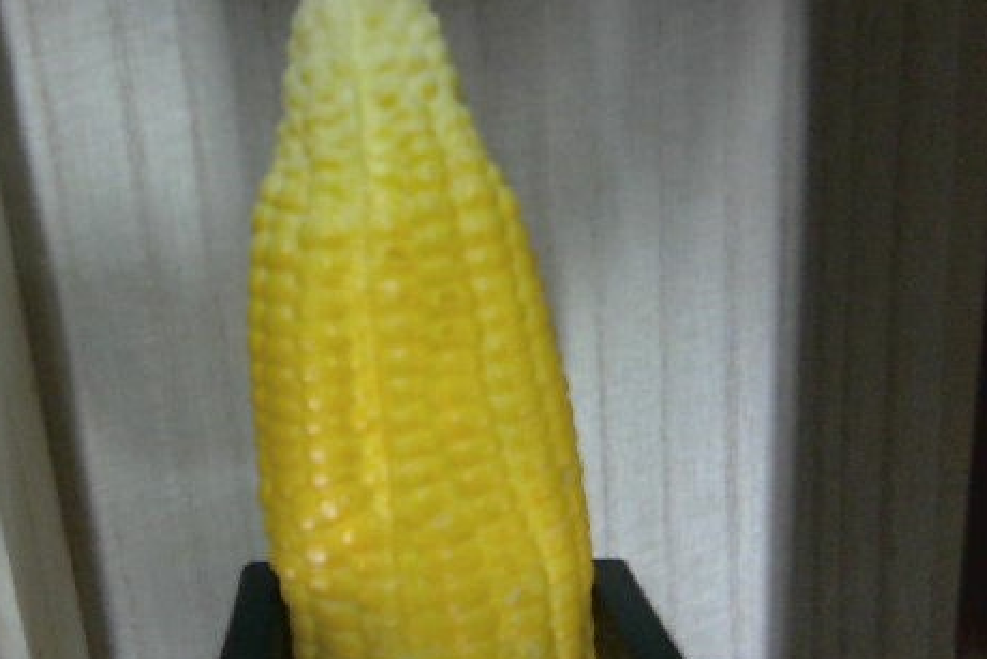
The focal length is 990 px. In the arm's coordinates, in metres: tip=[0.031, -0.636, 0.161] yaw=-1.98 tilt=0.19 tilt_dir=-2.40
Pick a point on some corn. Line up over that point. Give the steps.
Corn: at (419, 456)
Spot straight below the gripper: (432, 618)
Gap right in the image ≈ -0.007 m
Gap up in the image ≈ 0.036 m
Image right, in the arm's axes = (cos(yaw), sin(yaw)) = (cos(-1.98), sin(-1.98)) = (-0.398, -0.917)
Image up, in the arm's axes = (-sin(yaw), cos(yaw)) = (0.917, -0.398)
Move = gap right × image right + gap up × image up = -0.007 × (-0.398, -0.917) + 0.036 × (0.917, -0.398) = (0.036, -0.008) m
New position = tip + move = (0.031, -0.636) + (0.036, -0.008) = (0.067, -0.644) m
Length of the move = √(0.036² + (-0.008)²) = 0.037 m
Lined up before moving (within 0.02 m)? 0.037 ≥ 0.02, so no
